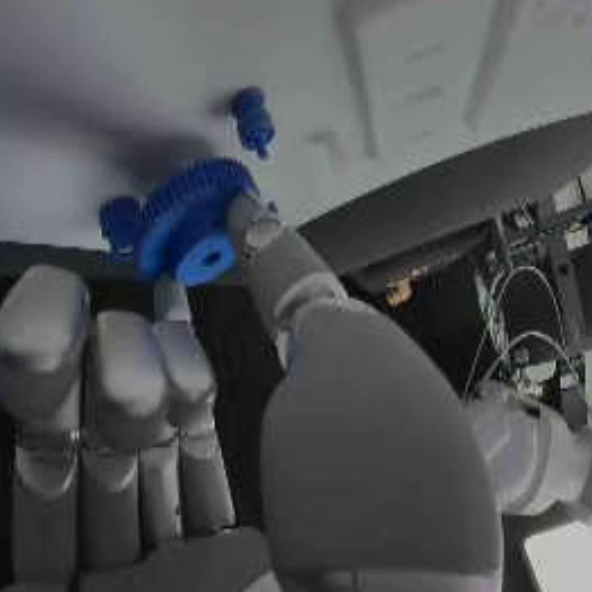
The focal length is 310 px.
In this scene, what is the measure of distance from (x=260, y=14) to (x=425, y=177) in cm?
23.6

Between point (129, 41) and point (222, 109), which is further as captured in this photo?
point (222, 109)

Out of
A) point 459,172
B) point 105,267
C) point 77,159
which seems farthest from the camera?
point 459,172

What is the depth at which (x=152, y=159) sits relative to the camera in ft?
0.384

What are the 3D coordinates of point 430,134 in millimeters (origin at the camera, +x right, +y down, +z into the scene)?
(83, -79, 173)

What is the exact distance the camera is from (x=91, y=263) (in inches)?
7.04

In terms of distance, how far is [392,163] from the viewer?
211 mm

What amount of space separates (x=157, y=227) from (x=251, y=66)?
0.192 feet

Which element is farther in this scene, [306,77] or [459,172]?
[459,172]

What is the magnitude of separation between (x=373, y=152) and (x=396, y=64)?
0.072m

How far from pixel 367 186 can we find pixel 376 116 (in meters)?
0.102

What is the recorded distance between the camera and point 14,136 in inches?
2.62

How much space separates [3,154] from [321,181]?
0.179 meters

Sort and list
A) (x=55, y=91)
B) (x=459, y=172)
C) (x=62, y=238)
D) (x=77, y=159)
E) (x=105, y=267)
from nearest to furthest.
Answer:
(x=55, y=91), (x=77, y=159), (x=62, y=238), (x=105, y=267), (x=459, y=172)

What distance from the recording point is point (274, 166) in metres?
0.165

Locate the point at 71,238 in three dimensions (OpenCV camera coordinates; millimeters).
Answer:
(-119, -30, 135)

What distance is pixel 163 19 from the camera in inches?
2.62

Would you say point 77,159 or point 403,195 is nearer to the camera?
point 77,159

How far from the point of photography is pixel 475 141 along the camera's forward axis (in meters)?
0.205

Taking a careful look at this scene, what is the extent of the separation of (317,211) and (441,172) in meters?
0.130

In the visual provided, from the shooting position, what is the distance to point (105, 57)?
0.218ft

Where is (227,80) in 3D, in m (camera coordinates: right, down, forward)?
(-0.021, -0.062, 0.098)

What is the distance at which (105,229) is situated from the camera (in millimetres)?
125
